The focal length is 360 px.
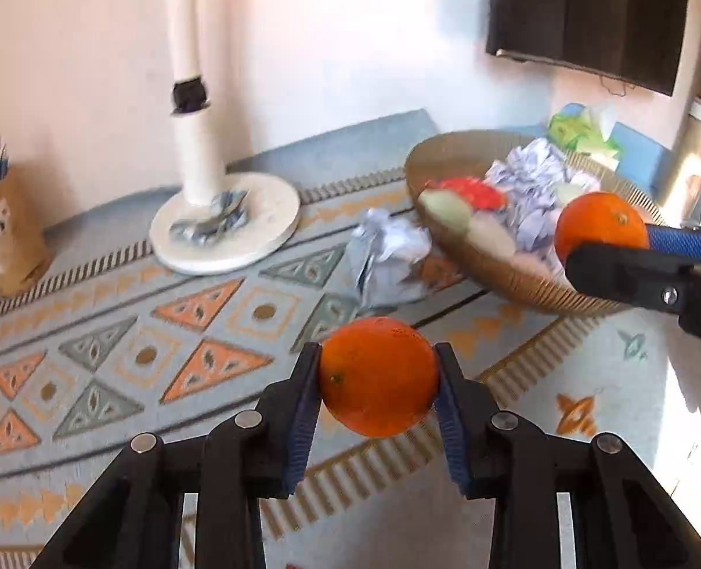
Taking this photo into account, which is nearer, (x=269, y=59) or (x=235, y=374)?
(x=235, y=374)

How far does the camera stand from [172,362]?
234mm

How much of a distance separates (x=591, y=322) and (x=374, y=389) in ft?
0.831

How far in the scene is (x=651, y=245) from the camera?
90 millimetres

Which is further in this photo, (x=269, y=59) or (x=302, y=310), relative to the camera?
(x=269, y=59)

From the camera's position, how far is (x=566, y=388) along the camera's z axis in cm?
21.5

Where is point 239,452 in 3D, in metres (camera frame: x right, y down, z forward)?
(-0.024, 0.036, 0.067)

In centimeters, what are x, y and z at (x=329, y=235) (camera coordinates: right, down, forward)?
(-2.0, -4.6, 34.0)

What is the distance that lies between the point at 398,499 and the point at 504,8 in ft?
1.690

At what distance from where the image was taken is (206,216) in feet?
1.088

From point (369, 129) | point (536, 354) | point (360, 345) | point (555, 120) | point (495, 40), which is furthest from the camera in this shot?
point (555, 120)

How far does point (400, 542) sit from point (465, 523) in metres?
0.037

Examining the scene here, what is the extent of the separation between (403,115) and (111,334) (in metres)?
0.466

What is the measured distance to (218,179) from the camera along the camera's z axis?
341mm

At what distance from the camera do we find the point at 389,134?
47.2 cm

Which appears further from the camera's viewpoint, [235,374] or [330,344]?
[235,374]

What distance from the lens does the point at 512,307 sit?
0.896ft

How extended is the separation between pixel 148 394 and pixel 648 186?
776mm

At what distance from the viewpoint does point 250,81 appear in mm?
358

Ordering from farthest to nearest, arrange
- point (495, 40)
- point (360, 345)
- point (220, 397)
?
point (495, 40)
point (220, 397)
point (360, 345)

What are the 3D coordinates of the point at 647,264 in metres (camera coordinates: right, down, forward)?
(0.084, -0.004, 0.076)

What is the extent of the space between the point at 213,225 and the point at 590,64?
2.142 feet

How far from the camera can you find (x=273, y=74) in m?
0.366
